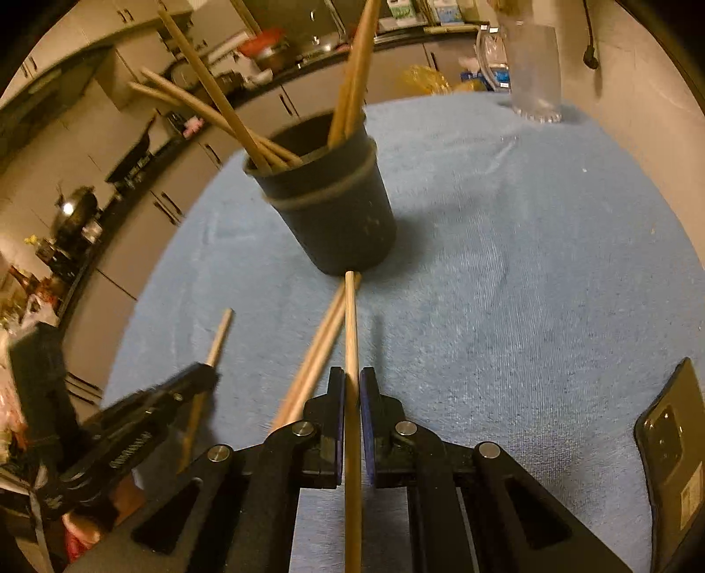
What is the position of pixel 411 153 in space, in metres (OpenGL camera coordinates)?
(0.071, 0.167, -0.260)

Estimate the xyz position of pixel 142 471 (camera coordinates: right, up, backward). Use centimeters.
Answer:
(-19.4, -15.9, -16.4)

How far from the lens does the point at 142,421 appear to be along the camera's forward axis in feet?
0.36

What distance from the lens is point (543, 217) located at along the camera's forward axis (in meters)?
0.16

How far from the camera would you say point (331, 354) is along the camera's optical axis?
17.1 cm

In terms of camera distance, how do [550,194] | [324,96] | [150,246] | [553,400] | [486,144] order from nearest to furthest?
[553,400] < [550,194] < [486,144] < [150,246] < [324,96]

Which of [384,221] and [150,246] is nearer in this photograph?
[384,221]

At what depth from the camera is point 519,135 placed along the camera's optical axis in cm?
22.4

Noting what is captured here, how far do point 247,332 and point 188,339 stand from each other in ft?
0.26

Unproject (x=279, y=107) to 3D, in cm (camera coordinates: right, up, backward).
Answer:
(-36.7, 105.9, -113.7)

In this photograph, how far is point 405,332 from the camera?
0.530ft

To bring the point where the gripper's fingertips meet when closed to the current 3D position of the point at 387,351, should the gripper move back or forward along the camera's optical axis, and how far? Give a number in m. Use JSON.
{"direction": "forward", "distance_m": 0.030}

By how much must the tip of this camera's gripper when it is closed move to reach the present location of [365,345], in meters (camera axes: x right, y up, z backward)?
(0.010, 0.011, -0.037)

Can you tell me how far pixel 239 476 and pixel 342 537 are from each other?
96 mm

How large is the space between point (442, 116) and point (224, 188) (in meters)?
0.37

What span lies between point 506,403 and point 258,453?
0.396 ft

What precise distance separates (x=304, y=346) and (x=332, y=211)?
0.296 feet

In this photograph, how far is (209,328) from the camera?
0.23 m

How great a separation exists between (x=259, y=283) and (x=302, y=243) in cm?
7.6

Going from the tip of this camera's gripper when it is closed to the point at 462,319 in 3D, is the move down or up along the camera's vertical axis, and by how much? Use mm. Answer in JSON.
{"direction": "up", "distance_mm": 28}

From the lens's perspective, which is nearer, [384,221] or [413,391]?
[413,391]

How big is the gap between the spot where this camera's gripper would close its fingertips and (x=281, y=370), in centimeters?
6.8

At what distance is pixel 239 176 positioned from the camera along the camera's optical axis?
406mm

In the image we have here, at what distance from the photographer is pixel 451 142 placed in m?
0.25

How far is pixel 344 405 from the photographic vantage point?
0.10m

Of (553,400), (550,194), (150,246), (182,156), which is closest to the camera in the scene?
(553,400)

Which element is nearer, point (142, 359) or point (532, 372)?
point (532, 372)
